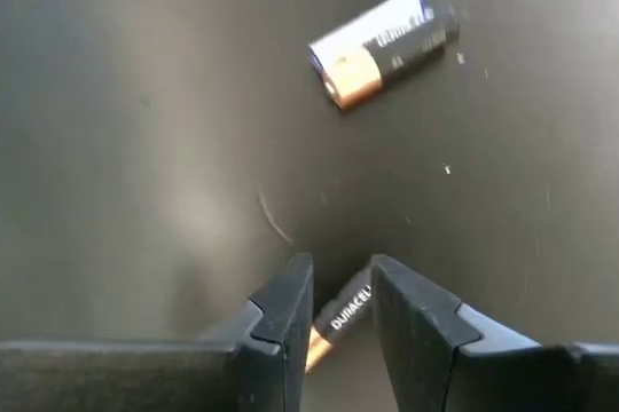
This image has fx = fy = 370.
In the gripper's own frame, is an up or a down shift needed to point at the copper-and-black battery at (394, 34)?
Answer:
Up
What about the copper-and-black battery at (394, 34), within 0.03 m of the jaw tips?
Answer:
No
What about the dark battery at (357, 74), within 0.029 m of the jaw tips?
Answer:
No
